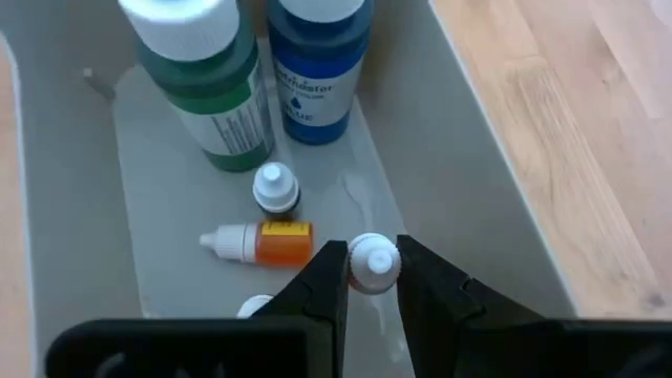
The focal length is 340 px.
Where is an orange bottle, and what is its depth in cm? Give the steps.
Location: (269, 243)
Edges: (199, 242), (312, 245)
Apparent size = √((312 − 199)² + (245 − 242)²) = 113 px
Real size ≈ 5.1 cm
Distance = focal length × real size / apparent size = 340 × 5.1 / 113 = 15.3 cm
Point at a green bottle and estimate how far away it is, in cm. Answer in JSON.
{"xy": [196, 45], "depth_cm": 8.0}
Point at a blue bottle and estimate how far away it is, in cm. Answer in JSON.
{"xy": [318, 27], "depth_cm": 9.7}
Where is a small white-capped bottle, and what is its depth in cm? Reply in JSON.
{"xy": [374, 252], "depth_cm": 9.0}
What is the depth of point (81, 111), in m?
0.14
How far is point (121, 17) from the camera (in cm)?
14.5
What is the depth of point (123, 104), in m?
0.17
